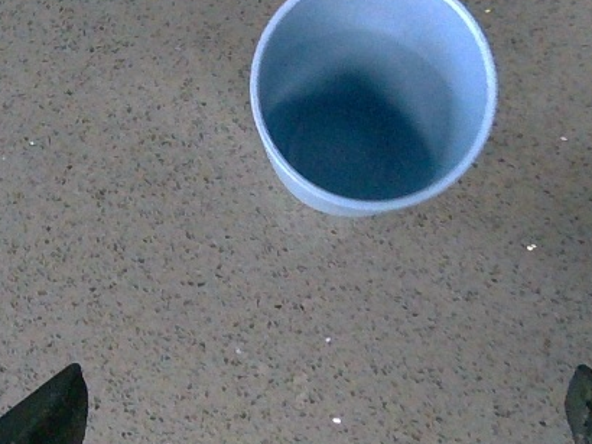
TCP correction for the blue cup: right: 0.040 m; up: 0.011 m
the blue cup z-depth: 0.258 m
